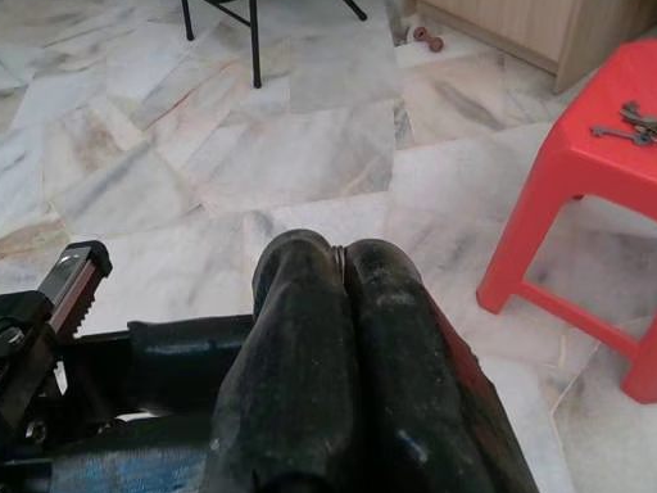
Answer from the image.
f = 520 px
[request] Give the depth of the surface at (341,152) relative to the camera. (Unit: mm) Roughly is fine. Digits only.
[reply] 1282
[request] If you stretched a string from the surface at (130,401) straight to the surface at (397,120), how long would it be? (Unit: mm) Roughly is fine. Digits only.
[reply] 1257
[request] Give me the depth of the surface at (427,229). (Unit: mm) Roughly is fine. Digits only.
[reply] 1123
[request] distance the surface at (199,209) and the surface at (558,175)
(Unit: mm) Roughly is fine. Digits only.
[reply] 843
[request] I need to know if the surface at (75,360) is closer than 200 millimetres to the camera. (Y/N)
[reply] Y
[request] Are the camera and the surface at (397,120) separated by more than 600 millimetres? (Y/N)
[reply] Y
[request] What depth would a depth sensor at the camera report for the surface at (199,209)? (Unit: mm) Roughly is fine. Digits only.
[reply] 1252
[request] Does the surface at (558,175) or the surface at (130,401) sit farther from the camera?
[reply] surface at (558,175)
